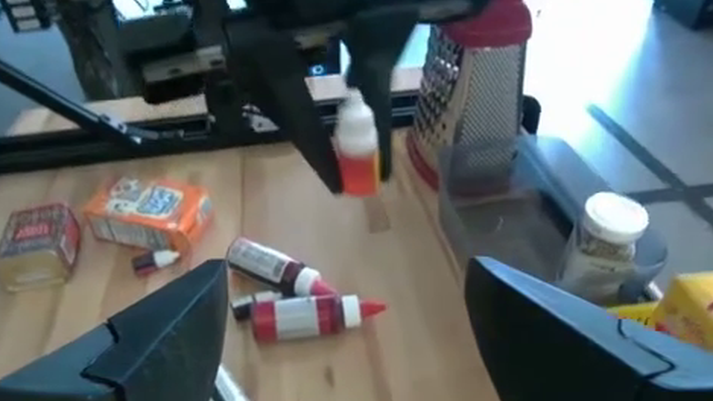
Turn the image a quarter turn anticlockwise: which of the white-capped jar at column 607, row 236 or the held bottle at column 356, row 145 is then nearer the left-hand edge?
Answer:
the held bottle
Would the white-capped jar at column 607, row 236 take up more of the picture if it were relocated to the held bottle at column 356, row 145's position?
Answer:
yes
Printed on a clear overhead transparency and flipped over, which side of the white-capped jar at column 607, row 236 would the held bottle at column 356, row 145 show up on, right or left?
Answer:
right
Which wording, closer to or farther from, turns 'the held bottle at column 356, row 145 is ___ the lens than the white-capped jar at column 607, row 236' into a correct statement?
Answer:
closer to
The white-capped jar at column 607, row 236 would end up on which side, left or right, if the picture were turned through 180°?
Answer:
left
